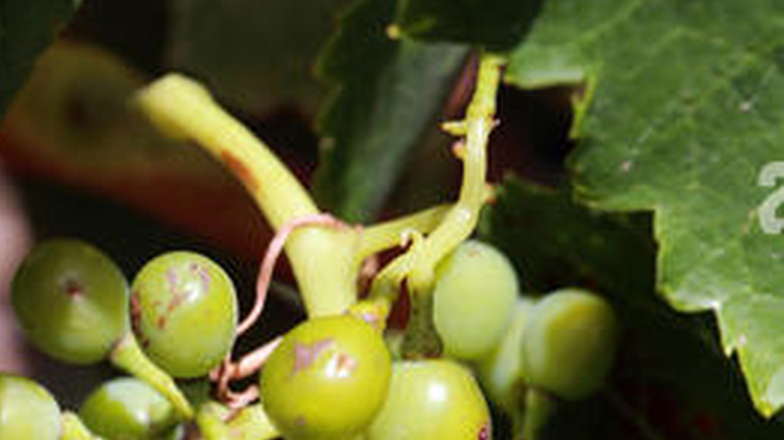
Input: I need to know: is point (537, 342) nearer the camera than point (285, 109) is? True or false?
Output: true
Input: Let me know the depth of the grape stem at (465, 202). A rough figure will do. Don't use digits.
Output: thirty-one centimetres
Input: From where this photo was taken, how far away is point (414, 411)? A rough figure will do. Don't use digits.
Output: thirty centimetres
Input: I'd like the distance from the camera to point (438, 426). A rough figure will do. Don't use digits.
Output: thirty centimetres
